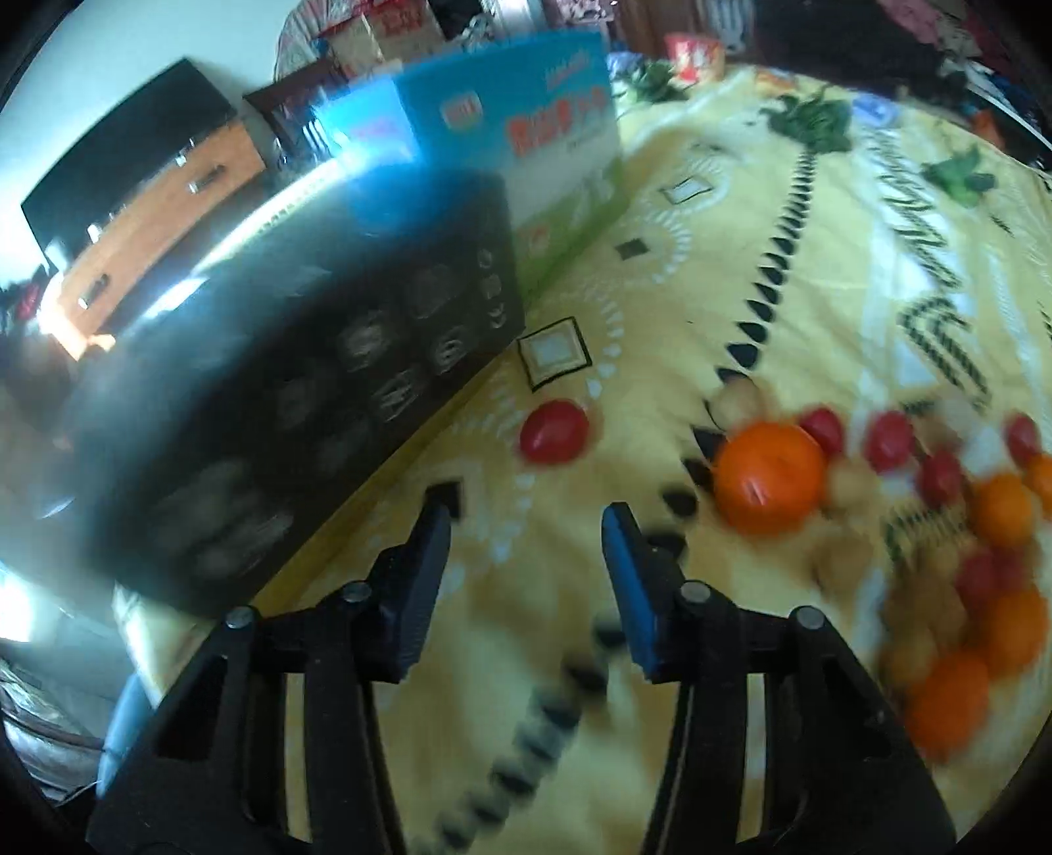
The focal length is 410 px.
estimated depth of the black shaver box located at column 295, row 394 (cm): 10.1
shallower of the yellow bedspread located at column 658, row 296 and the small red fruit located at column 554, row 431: small red fruit
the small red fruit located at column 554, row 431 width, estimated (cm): 3.0
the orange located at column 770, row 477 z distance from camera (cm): 11.8
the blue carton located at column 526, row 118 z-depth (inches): 6.5
